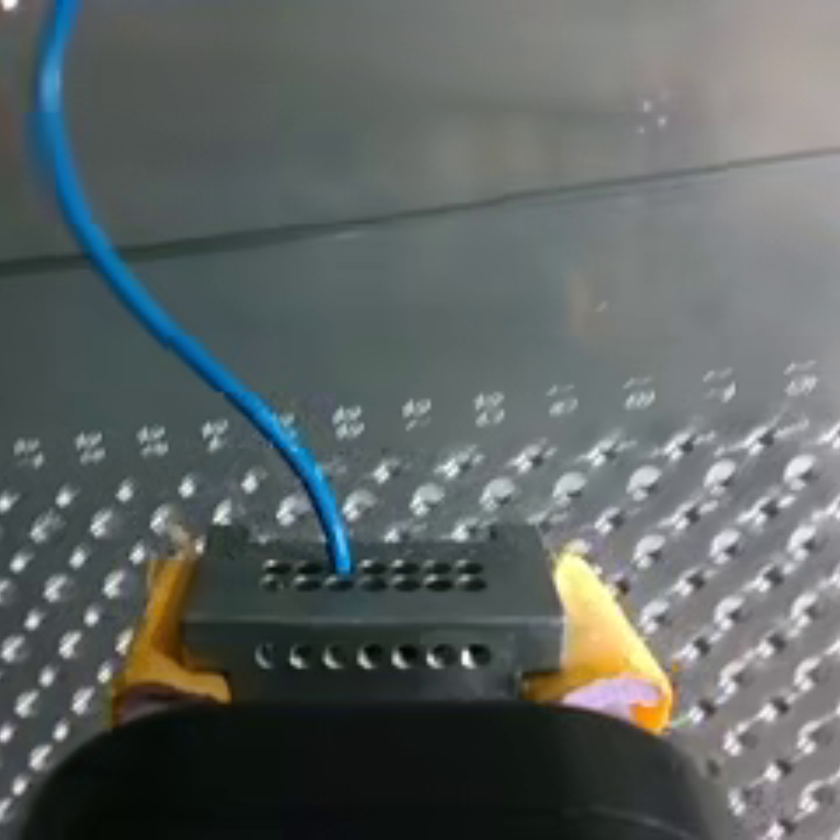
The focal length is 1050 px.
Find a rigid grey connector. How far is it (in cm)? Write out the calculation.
Pixel: (372, 593)
Edges: (183, 612), (561, 612)
Size in the image = 561 - 183 = 378 px
True size ≈ 4.0 cm
Depth = focal length * true size / size in the image = 1050 * 4.0 / 378 = 11.1 cm
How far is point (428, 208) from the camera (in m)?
0.277
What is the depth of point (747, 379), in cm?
27.5
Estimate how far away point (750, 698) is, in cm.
30.1
